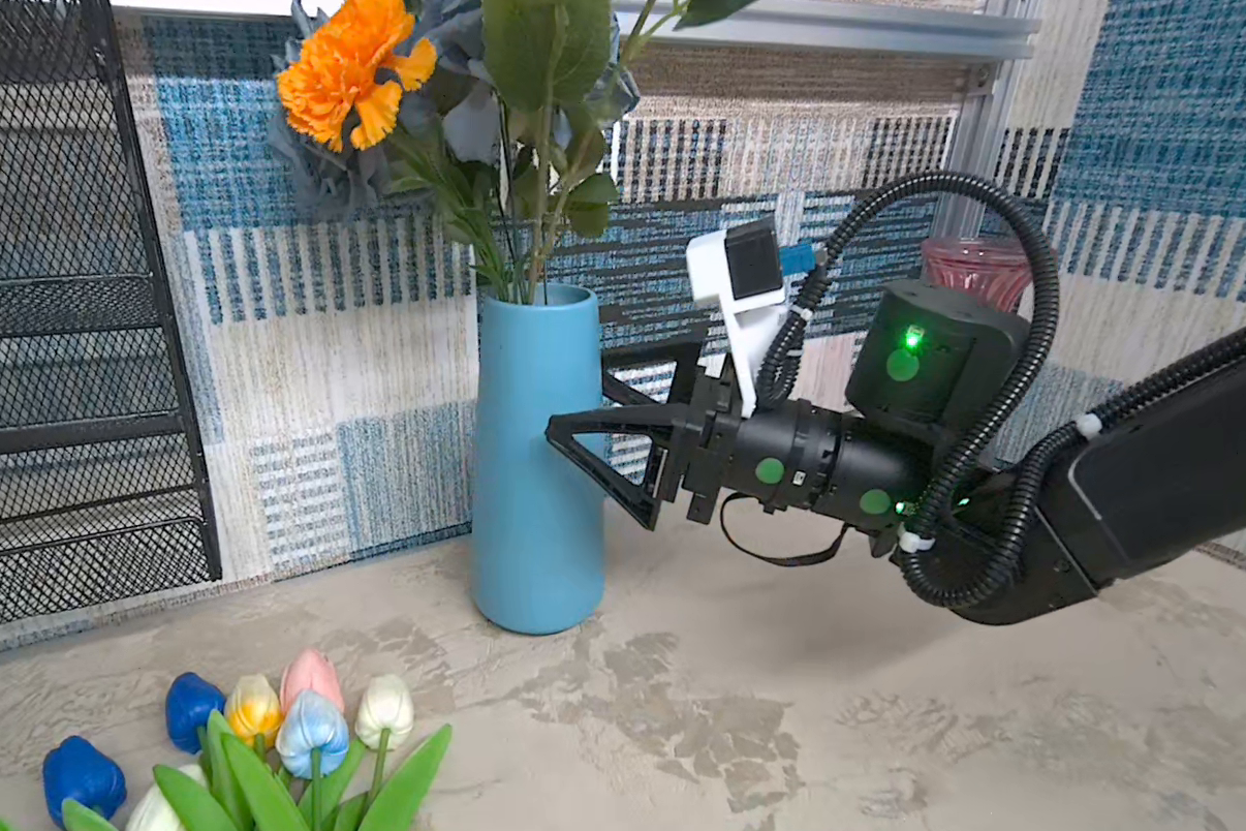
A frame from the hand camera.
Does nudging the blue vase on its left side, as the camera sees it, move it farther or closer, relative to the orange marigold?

farther

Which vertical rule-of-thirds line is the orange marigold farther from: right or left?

right

